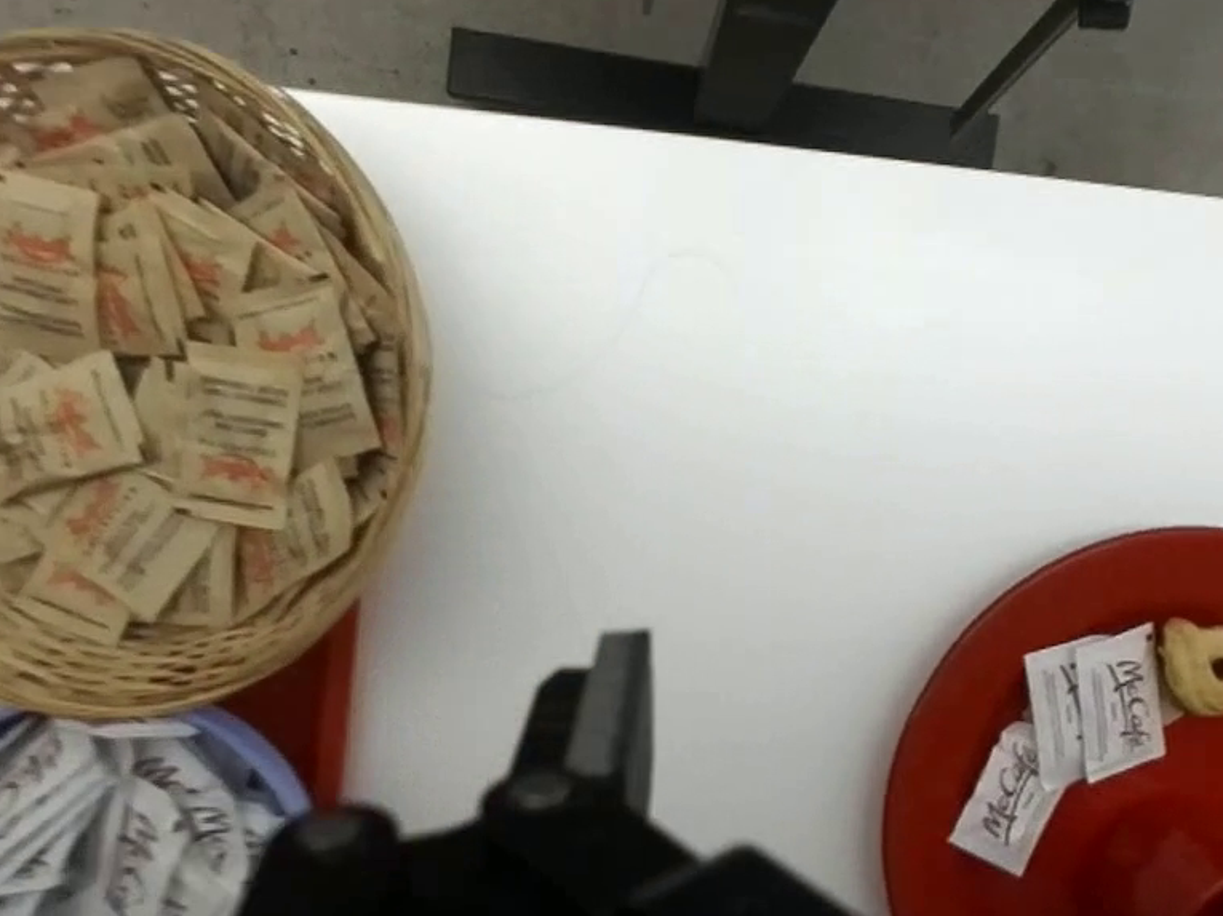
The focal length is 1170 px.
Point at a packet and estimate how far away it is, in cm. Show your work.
Position in the image: (45, 213)
Edges: (43, 353), (45, 181)
Size in pixels = sqrt((45 - 43)**2 + (353 - 181)**2) = 172 px
Physical size ~ 6.1 cm
Depth = focal length * physical size / size in pixels = 1170 * 6.1 / 172 = 41.5 cm
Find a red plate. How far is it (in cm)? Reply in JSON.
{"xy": [1188, 844], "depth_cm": 50.7}
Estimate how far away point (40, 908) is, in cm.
43.6
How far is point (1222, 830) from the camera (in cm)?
52.2
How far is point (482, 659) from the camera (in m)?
0.506
